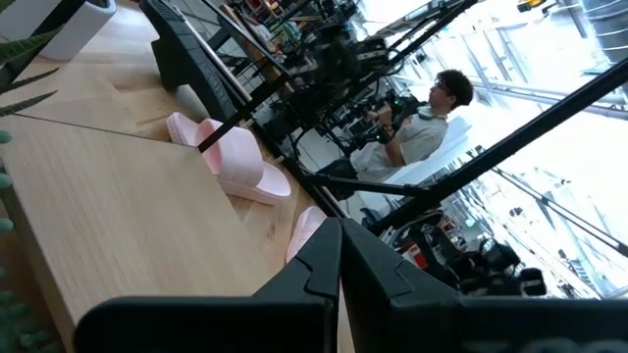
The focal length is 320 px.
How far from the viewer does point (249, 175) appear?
0.46 meters

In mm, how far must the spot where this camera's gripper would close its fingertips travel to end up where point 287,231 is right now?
464

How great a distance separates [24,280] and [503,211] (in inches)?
178.41

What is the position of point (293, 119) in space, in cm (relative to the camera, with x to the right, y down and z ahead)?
(-5.2, -14.0, 74.4)

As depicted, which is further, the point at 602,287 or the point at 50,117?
the point at 602,287

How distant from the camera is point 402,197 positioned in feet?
2.96

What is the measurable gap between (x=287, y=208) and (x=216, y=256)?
1.104 feet

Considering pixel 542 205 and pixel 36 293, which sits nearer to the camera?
pixel 36 293

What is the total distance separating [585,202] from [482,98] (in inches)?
65.11

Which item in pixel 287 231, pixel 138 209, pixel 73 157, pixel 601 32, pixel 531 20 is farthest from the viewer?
pixel 531 20

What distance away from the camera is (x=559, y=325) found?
3.4 cm

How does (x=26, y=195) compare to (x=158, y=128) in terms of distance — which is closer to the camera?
(x=26, y=195)

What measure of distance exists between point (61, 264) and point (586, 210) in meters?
4.70

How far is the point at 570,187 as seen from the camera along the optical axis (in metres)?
3.63

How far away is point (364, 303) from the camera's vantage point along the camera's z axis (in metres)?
0.07

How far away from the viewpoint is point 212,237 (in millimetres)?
309

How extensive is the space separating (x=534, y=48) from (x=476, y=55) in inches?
26.73

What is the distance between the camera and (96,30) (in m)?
0.34

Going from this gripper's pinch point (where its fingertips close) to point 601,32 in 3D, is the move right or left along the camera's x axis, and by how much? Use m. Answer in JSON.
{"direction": "right", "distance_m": 1.939}

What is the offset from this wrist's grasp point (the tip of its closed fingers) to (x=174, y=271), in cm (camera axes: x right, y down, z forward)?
(-12.0, 5.3, 13.6)

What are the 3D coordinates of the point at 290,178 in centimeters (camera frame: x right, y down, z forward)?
(-6.0, 0.0, 75.9)

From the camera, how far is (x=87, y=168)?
224mm

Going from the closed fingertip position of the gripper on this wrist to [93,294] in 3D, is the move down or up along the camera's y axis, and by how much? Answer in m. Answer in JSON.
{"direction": "down", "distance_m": 0.047}

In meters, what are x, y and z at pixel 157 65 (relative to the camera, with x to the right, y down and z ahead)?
(-0.267, -0.192, 0.531)

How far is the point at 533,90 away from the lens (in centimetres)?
365.5

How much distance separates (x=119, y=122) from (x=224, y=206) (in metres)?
0.16

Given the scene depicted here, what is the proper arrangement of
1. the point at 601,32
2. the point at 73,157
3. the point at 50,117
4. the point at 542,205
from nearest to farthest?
the point at 73,157 → the point at 50,117 → the point at 601,32 → the point at 542,205
